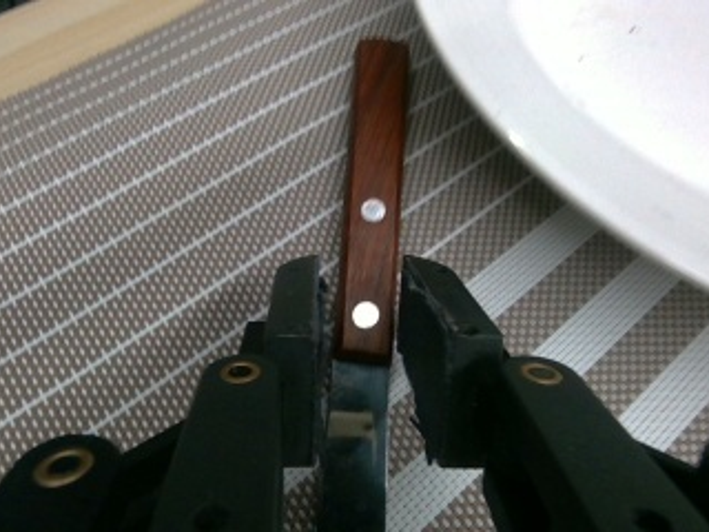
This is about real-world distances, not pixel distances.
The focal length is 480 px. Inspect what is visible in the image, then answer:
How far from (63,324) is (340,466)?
0.075m

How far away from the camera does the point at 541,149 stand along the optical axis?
99mm

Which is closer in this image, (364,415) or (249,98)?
(364,415)

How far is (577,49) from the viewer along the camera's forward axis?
152 mm

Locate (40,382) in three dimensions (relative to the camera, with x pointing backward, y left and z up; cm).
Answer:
(-10.4, 7.1, -2.6)

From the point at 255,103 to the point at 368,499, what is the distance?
11.1cm

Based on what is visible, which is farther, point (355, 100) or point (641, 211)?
point (355, 100)

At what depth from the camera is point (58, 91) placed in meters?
0.150

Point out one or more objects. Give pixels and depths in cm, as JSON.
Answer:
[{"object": "wooden-handled knife", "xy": [373, 222], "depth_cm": 10.2}]

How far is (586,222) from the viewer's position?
0.444 feet

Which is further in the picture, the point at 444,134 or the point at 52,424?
the point at 444,134

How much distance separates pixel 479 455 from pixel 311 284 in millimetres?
39

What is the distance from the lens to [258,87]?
14.4cm

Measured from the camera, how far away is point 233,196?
128mm

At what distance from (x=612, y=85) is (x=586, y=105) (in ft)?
0.042

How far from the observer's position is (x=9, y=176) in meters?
0.126

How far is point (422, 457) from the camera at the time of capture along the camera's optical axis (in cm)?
10.2

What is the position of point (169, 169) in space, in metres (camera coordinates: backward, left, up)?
(-0.129, 0.051, 0.027)
